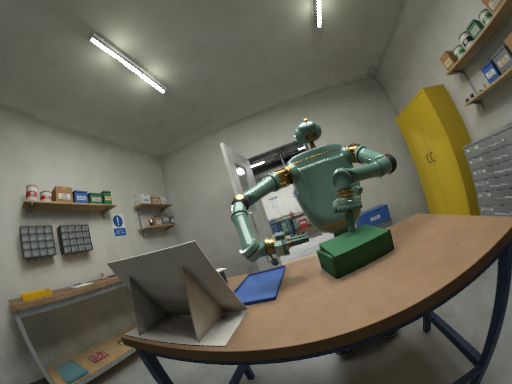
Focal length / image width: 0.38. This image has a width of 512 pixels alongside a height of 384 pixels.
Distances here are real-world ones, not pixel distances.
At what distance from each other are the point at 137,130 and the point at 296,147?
695.4 centimetres

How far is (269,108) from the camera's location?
127.94 inches

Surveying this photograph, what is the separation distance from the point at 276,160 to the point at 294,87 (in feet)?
21.688

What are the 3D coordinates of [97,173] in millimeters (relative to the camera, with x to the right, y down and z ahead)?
(-2267, -265, 2111)

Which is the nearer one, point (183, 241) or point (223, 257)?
point (223, 257)

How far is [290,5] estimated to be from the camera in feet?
4.175

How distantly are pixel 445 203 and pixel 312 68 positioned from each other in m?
2.654

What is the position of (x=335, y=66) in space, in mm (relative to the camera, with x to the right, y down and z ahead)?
(1253, -1979, 2429)

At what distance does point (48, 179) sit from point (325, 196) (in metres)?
2.794

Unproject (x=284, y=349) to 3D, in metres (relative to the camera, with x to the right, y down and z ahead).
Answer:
(0.057, 0.317, 0.297)

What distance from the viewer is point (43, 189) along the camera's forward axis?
121.7 centimetres

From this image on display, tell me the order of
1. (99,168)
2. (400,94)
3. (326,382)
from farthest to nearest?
(400,94), (99,168), (326,382)

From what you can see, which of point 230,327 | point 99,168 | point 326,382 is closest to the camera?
point 230,327

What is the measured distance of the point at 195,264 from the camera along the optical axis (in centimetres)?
45.6

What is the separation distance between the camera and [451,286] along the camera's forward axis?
0.718ft

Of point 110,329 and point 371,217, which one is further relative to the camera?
point 371,217

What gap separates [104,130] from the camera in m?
2.123

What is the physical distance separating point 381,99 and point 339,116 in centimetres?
98.1

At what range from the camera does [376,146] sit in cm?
275.5

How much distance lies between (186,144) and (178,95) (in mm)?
1476

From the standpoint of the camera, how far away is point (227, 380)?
0.899m

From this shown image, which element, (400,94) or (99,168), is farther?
(400,94)

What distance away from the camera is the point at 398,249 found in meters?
0.531
